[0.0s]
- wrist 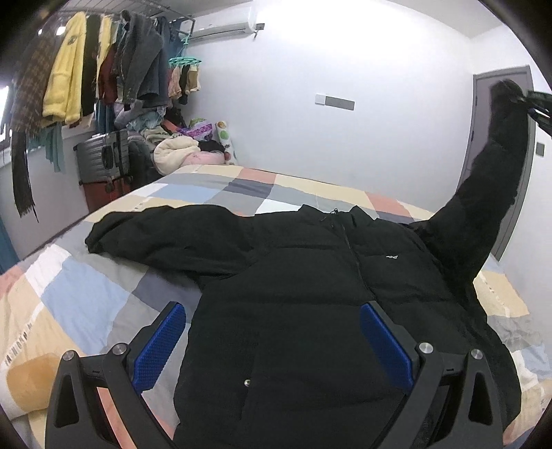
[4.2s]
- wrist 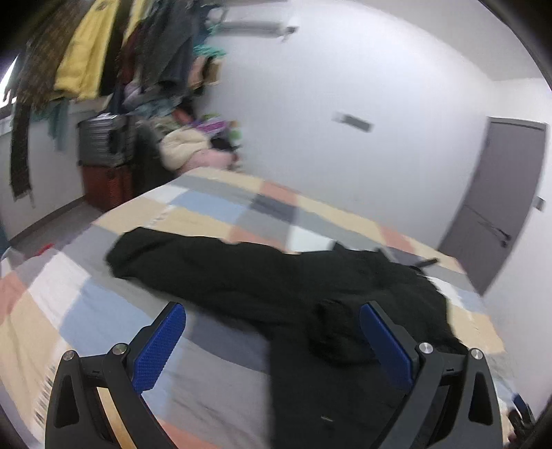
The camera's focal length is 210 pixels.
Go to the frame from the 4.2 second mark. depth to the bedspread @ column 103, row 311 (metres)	0.30
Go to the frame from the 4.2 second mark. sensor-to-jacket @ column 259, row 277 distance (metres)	0.40
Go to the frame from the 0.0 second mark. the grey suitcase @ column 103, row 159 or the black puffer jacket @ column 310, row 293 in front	black puffer jacket
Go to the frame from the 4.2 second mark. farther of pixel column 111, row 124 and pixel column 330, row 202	pixel column 330, row 202
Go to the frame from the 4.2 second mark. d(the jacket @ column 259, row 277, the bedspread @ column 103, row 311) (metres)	0.33
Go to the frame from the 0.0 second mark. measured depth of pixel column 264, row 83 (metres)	1.55
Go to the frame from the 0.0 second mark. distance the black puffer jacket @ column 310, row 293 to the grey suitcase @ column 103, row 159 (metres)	1.83
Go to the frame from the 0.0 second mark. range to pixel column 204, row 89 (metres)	1.67
